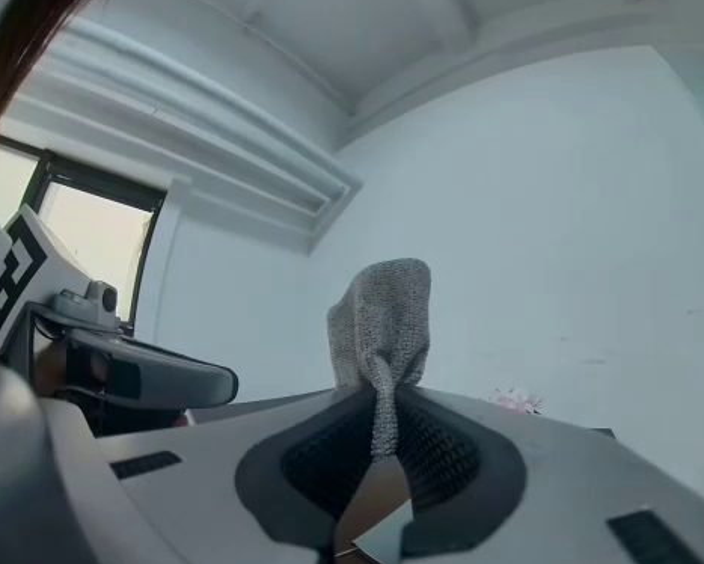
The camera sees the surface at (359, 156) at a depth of 1.7 metres.
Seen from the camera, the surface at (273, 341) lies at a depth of 1.5 metres.
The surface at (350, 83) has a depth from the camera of 2.1 metres.
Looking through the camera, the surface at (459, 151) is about 1.1 metres away.
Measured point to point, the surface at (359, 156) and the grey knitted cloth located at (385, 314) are 1.9 metres apart.
